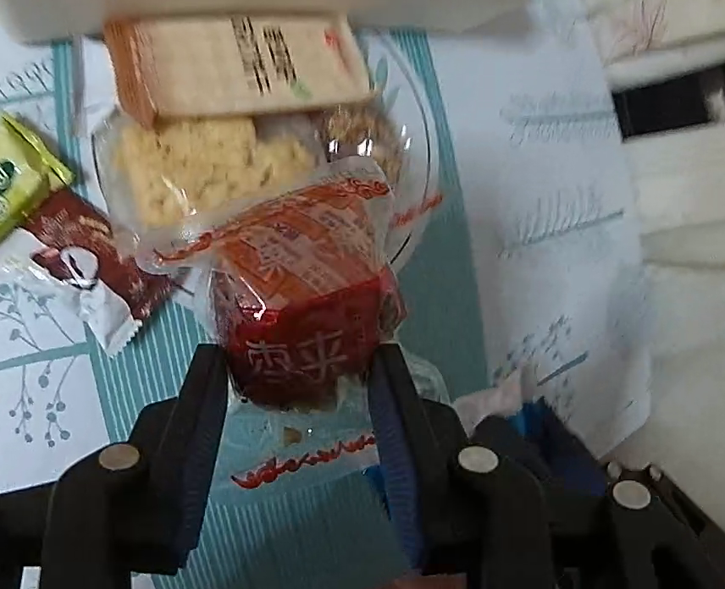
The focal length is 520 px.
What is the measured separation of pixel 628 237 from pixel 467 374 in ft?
0.689

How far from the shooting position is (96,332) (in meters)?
0.216

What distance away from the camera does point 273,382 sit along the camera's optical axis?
0.388ft

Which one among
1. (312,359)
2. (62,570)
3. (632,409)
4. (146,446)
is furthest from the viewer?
(632,409)

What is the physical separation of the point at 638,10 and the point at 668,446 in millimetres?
393

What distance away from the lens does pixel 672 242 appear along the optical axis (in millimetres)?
396

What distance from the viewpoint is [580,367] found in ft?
1.260

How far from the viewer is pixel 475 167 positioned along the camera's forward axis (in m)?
0.331

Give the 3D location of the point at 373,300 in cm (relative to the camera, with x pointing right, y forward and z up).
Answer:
(0.3, 12.0, -0.1)

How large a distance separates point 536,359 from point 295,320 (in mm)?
287

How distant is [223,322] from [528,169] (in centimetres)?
29.9

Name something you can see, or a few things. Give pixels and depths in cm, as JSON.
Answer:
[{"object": "tan cracker pack", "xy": [234, 63], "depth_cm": 21.8}, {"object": "red date-snack packet", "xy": [301, 300], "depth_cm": 11.1}, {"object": "brown chocolate wrapper", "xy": [81, 257], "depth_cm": 20.8}, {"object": "nutty wrapped sweet", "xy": [361, 139], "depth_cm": 25.6}]

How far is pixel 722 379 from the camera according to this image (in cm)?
37.4

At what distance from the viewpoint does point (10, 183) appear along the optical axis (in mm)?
190

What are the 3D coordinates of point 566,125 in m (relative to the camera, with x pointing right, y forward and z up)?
(0.164, 0.377, 0.127)

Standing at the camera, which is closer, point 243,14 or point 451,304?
point 243,14

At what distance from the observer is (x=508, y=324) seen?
0.345 m

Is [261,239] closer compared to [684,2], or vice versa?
[261,239]
